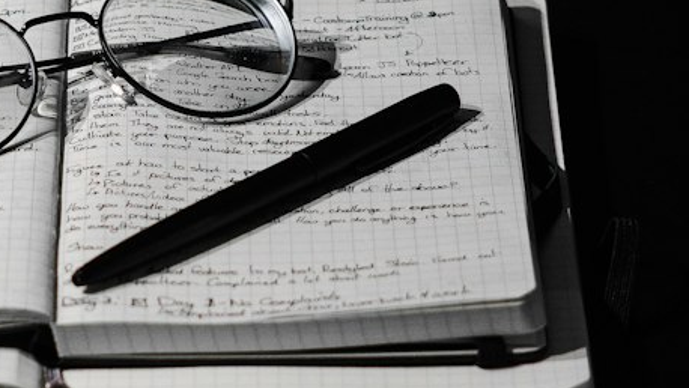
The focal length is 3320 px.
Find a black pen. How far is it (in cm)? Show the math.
Pixel: (282, 185)
Opposite edges: (78, 284), (458, 100)
Apparent size = √((458 - 78)² + (284 - 100)²) = 422 px
Physical size ≈ 11.2 cm
Distance from the camera = focal length × physical size / apparent size = 3320 × 11.2 / 422 = 88.1 cm
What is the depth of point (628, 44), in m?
0.98
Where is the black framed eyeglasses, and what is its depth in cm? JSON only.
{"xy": [6, 81], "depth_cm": 92.3}
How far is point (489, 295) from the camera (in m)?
0.84
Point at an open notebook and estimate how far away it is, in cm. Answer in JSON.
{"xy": [0, 244], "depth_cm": 86.7}
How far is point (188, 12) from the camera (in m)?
0.95
